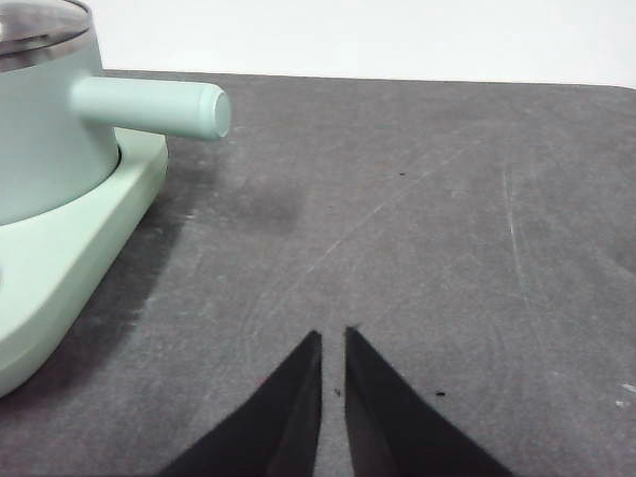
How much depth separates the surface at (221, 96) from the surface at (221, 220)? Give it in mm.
112 mm
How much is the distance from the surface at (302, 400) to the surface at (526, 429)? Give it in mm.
189 mm
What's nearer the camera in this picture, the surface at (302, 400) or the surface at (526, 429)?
the surface at (302, 400)
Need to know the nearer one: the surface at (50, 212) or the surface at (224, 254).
the surface at (50, 212)
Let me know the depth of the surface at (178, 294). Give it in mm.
308 mm
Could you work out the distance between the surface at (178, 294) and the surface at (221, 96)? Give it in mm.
125 mm
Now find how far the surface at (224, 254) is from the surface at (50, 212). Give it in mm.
109 mm
